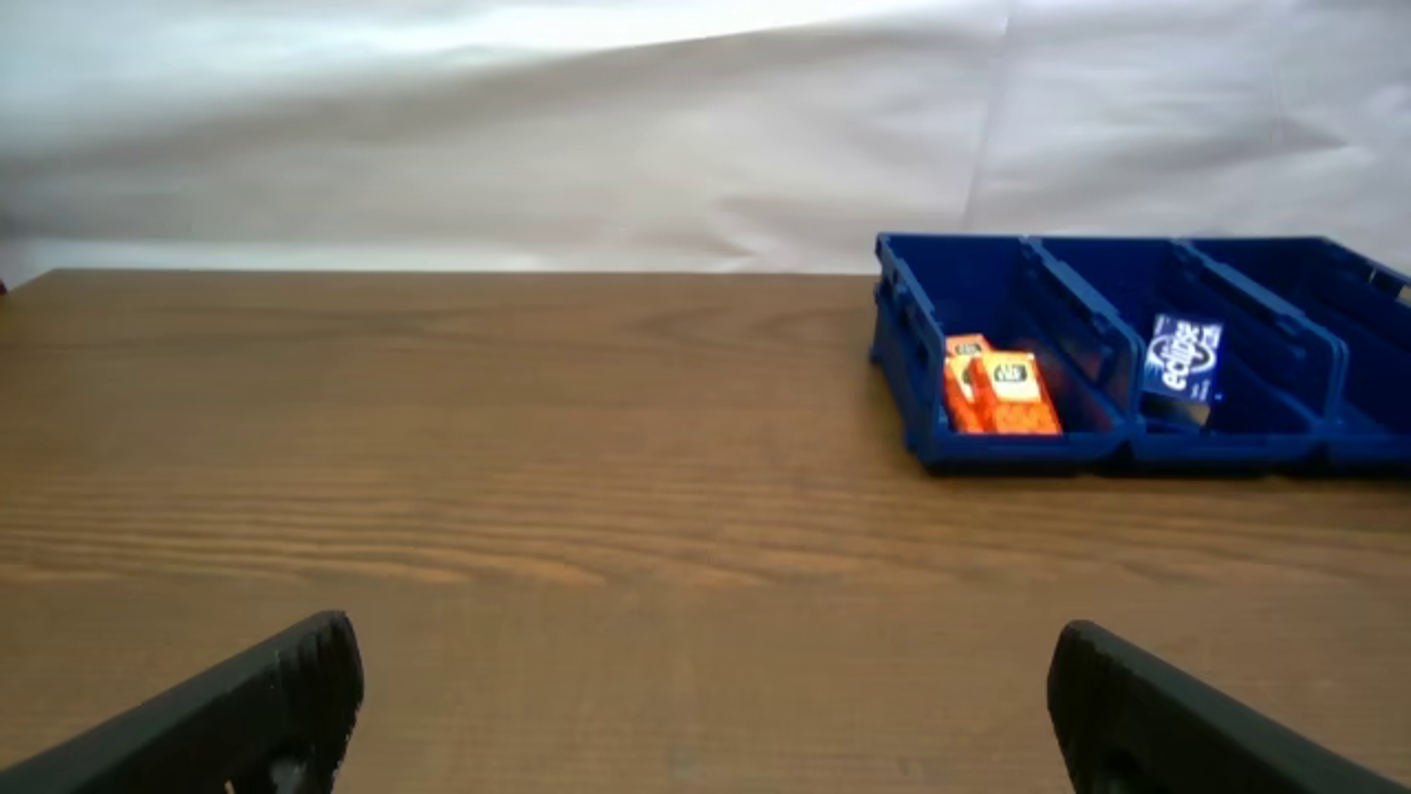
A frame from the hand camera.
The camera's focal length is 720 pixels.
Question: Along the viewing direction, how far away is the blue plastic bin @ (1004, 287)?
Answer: 47 centimetres

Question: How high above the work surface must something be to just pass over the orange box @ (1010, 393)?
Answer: 5 centimetres

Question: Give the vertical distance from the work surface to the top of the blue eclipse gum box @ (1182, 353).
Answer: 7 centimetres

